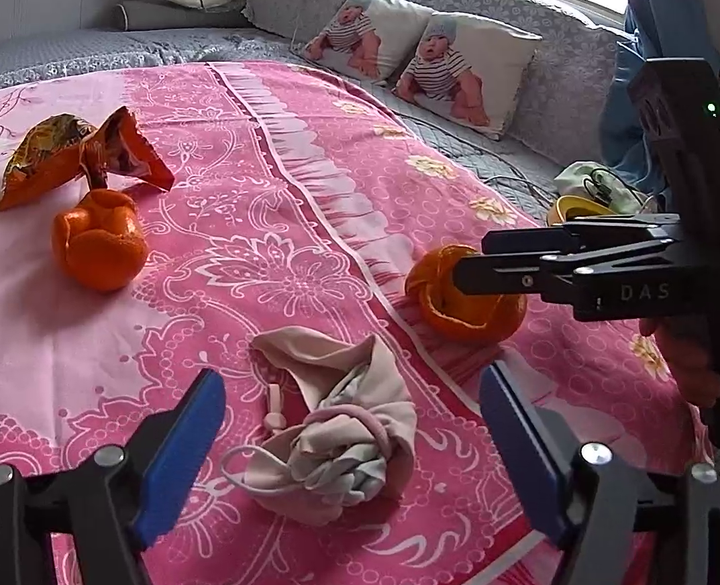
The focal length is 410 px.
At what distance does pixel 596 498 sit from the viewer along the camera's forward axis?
0.060m

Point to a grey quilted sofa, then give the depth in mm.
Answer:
(552, 65), 1035 mm

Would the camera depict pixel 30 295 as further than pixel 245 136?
No

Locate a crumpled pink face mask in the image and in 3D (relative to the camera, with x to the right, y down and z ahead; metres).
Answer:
(335, 447), at (-0.007, 0.047, 0.117)

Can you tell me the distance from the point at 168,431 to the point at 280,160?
294 mm

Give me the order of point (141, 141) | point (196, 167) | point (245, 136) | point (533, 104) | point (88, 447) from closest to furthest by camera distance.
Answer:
point (88, 447), point (141, 141), point (196, 167), point (245, 136), point (533, 104)

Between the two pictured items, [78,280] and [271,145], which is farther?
[271,145]

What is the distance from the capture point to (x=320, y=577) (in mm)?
111

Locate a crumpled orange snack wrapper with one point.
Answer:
(77, 155)

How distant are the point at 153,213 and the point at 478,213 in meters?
0.241

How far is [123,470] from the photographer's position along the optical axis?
67 millimetres

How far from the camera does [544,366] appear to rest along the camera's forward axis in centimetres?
20.5

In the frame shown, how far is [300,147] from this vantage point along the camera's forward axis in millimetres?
361

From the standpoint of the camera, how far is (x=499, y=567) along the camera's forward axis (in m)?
0.116

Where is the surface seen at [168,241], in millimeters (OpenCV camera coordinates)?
(-116, -30, 231)

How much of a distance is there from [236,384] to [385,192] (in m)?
0.210

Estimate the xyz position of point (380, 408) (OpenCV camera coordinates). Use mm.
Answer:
(7, 39, 134)

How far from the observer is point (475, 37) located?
1024mm

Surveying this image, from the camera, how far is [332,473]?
112mm

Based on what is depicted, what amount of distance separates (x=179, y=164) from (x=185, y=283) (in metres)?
0.146
